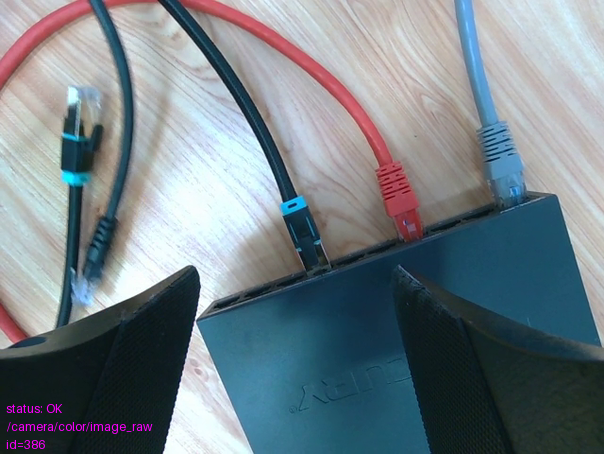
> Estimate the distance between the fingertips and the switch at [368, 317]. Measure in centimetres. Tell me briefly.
3.7 cm away.
